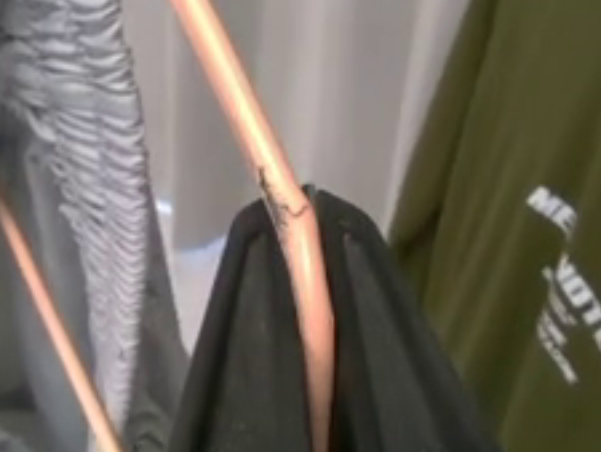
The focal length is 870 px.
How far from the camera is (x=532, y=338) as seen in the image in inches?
24.34

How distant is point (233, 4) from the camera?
1354 millimetres

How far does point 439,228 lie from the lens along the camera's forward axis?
762 millimetres

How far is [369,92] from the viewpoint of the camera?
133.6cm

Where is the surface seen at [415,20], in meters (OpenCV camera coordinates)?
(0.155, -0.287, 1.226)

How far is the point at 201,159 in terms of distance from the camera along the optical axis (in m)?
1.569

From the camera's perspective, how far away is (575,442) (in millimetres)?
575

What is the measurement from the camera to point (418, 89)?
128.4 centimetres

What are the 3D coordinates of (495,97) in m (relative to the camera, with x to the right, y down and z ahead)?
(0.139, -0.094, 0.647)

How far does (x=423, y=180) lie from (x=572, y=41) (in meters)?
0.218

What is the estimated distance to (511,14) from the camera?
621mm

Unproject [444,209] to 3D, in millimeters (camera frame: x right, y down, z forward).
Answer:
(117, -14, 740)

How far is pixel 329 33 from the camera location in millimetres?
1313
